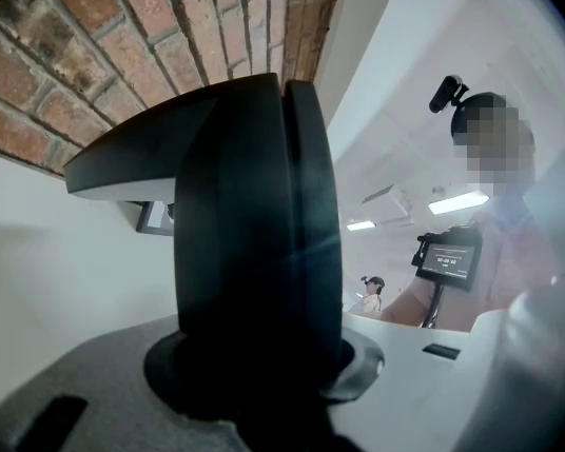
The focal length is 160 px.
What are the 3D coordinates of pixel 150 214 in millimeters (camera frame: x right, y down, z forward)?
(-261, -23, 253)

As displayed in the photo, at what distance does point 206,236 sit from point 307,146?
0.057 meters

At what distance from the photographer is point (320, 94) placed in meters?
0.471

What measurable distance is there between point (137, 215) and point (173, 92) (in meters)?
0.264

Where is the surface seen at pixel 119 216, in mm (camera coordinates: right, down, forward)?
(-311, -18, 215)

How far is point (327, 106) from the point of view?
498mm

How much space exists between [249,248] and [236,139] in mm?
47

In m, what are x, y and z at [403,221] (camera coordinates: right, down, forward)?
(2.166, -0.071, 2.545)

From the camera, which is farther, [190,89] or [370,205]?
[370,205]

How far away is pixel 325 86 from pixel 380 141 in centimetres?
220.1

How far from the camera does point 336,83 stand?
39.5cm

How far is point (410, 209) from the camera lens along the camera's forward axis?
2.319 m

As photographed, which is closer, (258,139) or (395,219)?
(258,139)

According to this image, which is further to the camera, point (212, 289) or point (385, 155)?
point (385, 155)

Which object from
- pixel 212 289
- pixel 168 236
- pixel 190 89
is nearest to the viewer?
pixel 212 289

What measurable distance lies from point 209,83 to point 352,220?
4.204 meters

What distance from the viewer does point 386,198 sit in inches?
96.58

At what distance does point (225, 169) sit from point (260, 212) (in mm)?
24

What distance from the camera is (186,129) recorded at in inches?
2.69

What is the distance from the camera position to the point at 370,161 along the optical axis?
241.7 cm

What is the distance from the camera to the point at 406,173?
6.883 feet

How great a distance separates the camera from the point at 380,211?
285.6 centimetres

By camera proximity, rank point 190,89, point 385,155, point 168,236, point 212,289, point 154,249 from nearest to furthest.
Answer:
1. point 212,289
2. point 190,89
3. point 154,249
4. point 168,236
5. point 385,155
